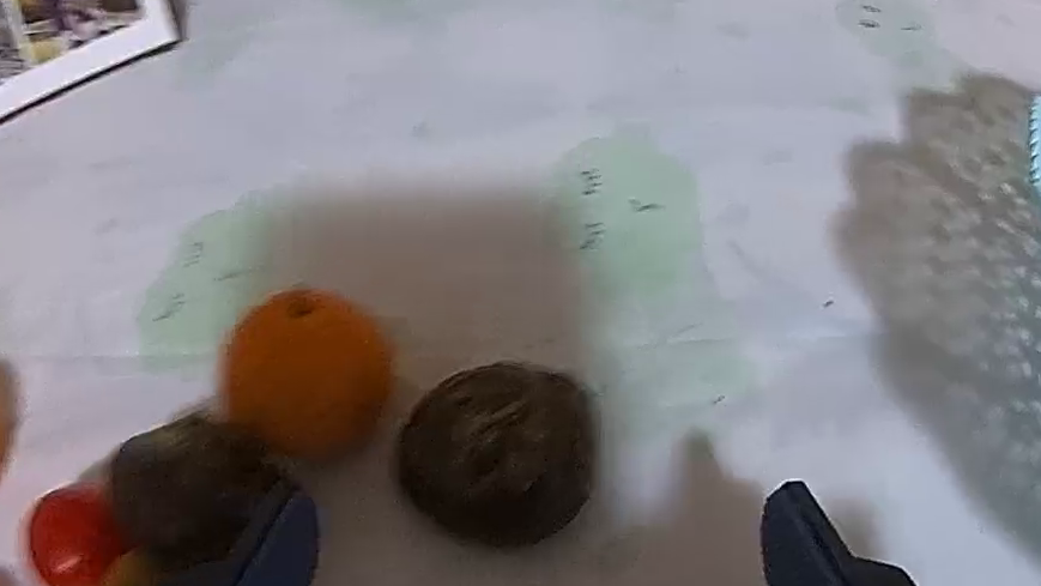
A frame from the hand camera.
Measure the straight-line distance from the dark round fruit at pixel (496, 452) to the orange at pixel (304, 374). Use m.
0.042
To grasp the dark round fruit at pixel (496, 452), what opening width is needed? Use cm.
4.1
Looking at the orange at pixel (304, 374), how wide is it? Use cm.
3.8
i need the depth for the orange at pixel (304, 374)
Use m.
0.144
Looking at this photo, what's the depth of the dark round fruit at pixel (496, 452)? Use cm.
13.7
